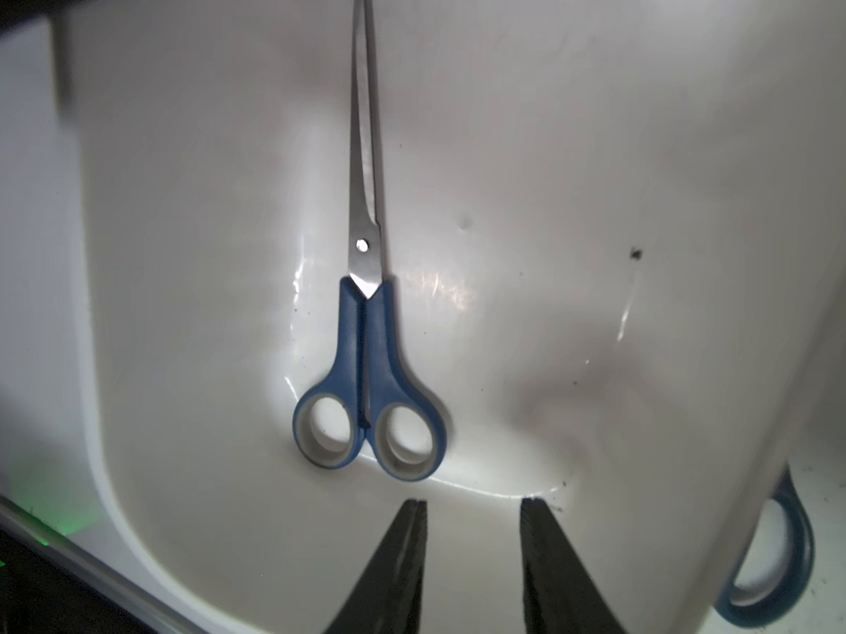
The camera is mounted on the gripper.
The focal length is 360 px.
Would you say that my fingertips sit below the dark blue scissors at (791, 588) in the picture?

No.

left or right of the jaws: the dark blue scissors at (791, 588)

Easy: right.

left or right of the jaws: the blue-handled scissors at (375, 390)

Easy: left.

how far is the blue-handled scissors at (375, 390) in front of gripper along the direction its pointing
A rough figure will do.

Looks like 6 centimeters.

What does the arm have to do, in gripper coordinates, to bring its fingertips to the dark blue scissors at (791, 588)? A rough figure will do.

It's 14 centimeters right, 7 centimeters down and 2 centimeters forward in the gripper's frame.

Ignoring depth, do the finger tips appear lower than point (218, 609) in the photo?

No.

